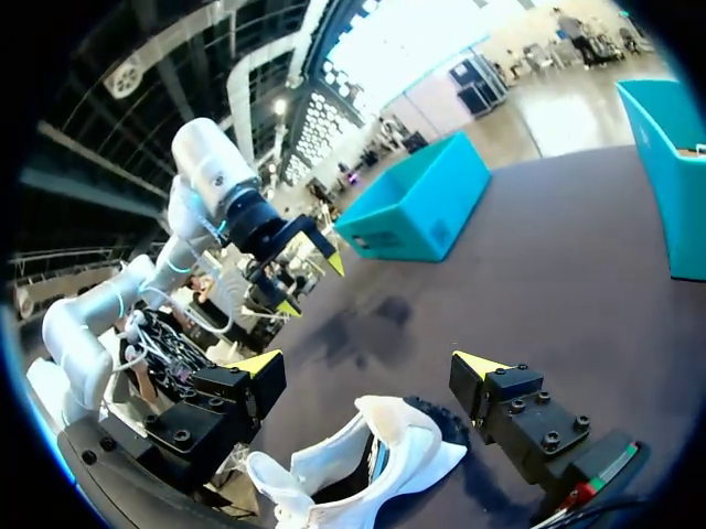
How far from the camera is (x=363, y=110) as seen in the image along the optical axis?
17.241 feet

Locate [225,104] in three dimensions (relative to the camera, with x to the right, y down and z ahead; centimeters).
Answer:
(-358.5, -419.2, 385.3)

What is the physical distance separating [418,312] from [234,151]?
404 millimetres

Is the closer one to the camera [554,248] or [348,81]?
[554,248]

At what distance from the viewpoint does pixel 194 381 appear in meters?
0.064

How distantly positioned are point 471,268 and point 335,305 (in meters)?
0.406

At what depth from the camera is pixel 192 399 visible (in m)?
0.055

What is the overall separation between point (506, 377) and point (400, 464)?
133 mm

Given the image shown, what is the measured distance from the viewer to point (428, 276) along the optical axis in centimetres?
43.6

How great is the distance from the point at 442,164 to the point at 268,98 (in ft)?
23.276

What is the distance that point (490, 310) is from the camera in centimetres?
27.9

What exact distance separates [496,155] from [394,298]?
2814 millimetres

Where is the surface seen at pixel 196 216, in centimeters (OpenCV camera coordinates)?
(-27.0, -8.6, 28.5)

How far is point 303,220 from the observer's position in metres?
0.315

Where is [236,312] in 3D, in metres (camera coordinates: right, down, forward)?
(-1.783, 0.560, 2.751)

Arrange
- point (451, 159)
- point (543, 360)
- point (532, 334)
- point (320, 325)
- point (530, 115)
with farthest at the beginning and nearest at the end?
point (530, 115)
point (320, 325)
point (451, 159)
point (532, 334)
point (543, 360)

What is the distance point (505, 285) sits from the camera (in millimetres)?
284

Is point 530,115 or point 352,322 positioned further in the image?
point 530,115

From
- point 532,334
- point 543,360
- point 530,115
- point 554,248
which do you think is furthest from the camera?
point 530,115

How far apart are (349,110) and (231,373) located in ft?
22.796

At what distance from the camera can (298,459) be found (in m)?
0.165

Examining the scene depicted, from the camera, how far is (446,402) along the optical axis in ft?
0.763

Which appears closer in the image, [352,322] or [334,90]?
[352,322]
